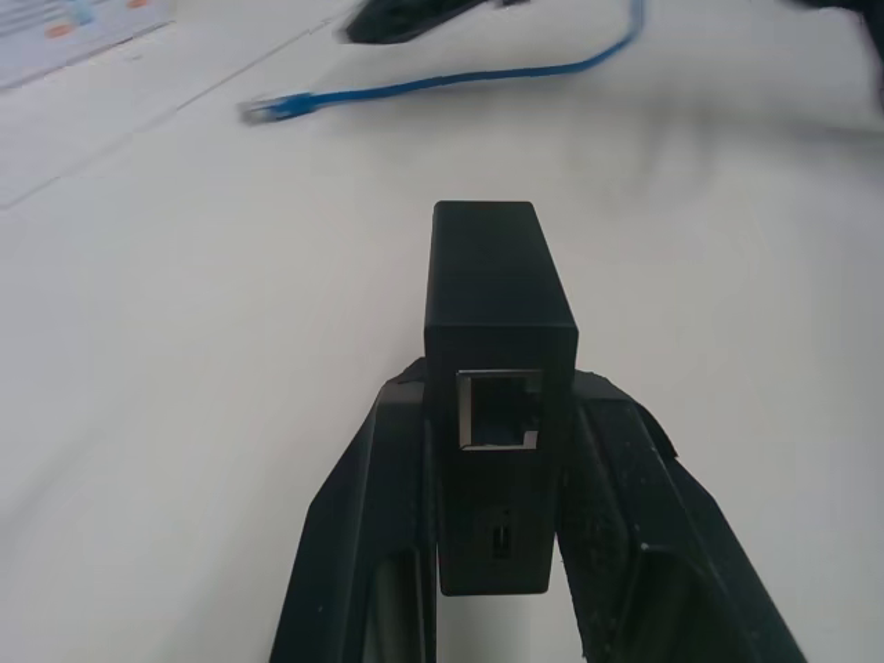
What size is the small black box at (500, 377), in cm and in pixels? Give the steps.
Physical size ≈ 7.0 cm
Edge pixels: (500, 202), (500, 593)
Size in the image = 593 − 202 = 391 px
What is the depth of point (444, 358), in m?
0.070
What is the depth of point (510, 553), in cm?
8.3
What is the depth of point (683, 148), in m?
0.300
